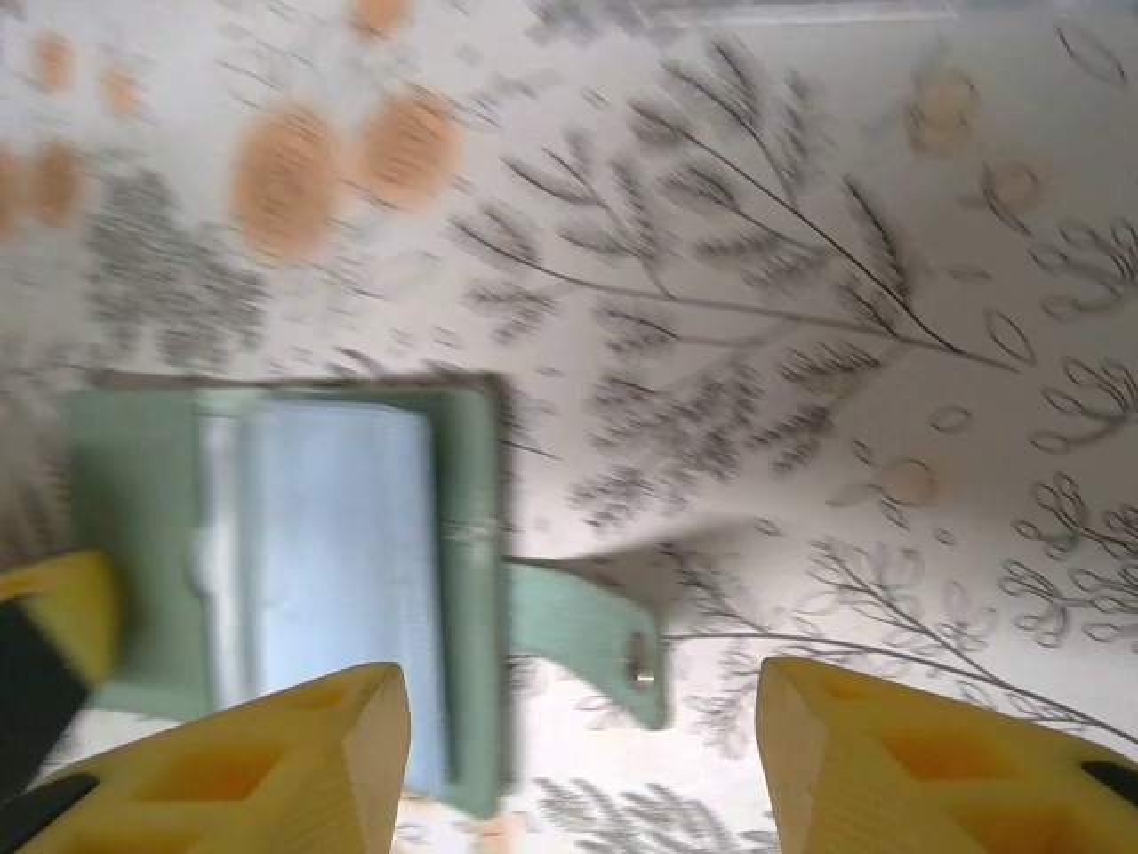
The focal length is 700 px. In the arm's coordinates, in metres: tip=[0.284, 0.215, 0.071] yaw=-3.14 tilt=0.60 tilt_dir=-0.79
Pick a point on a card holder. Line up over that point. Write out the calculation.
Card holder: pixel (153, 534)
Spot straight below the gripper: (702, 586)
Offset right in the picture ≈ -0.177 m
Offset up in the picture ≈ -0.001 m
Picture right, in the arm's axes = (cos(yaw), sin(yaw)) = (cos(-3.14), sin(-3.14)) = (-1.000, -0.002)
Picture up, in the arm's axes = (-sin(yaw), cos(yaw)) = (0.002, -1.000)
Move = offset right × picture right + offset up × picture up = -0.177 × (-1.000, -0.002) + (-0.001) × (0.002, -1.000) = (0.177, 0.001) m
New position = tip + move = (0.284, 0.215) + (0.177, 0.001) = (0.461, 0.216) m
Length of the move = √(0.177² + 0.001²) = 0.177 m
Lined up before moving (within 0.02 m)? 0.177 ≥ 0.02, so no
